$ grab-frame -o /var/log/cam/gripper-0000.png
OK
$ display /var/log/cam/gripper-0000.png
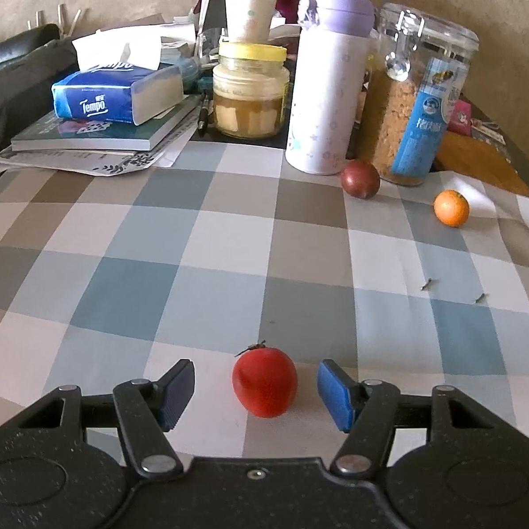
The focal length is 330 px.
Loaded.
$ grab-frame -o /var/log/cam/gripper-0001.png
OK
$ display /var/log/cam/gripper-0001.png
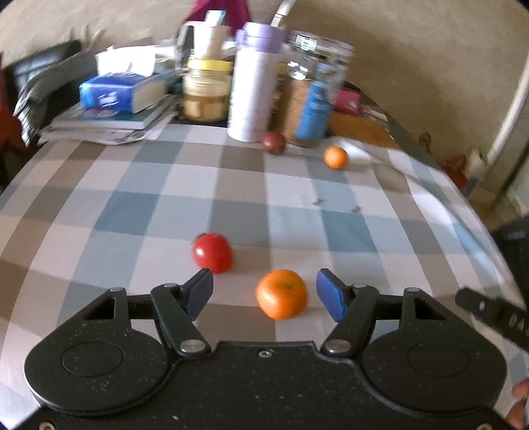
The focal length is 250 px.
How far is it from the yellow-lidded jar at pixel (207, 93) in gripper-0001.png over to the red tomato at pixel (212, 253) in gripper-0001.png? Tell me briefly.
Best guess: 310 mm.

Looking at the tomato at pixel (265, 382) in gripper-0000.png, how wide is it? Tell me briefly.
Around 34 mm, I'd say.

